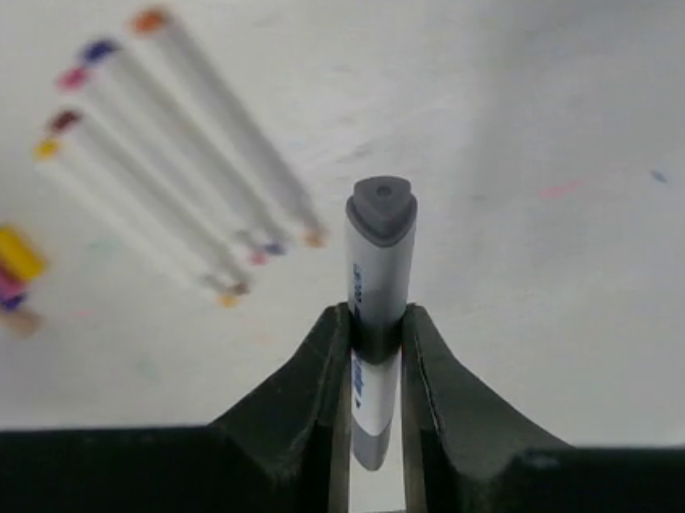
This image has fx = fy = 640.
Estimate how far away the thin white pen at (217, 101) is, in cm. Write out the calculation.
Physical size ~ 10.5 cm
Endpoints: (145, 12), (323, 232)
Size in pixels = sqrt((323 - 145)**2 + (232 - 12)**2) = 283 px
Depth = focal length * physical size / size in pixels = 640 * 10.5 / 283 = 23.7 cm
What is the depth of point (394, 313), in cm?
12.6
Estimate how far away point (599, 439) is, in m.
0.286
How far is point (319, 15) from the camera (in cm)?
20.7
